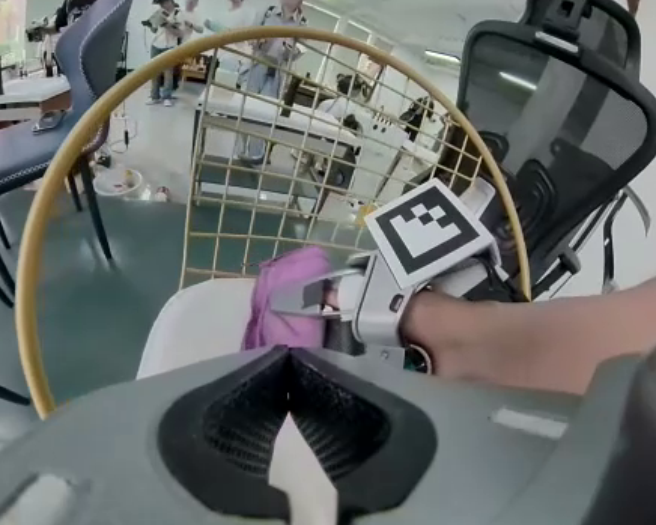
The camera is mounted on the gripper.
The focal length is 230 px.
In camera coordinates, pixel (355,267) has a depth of 0.167 meters.
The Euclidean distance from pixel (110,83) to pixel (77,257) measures 0.610 meters.
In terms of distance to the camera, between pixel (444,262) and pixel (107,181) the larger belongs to pixel (107,181).
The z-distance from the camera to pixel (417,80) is 0.242 meters.
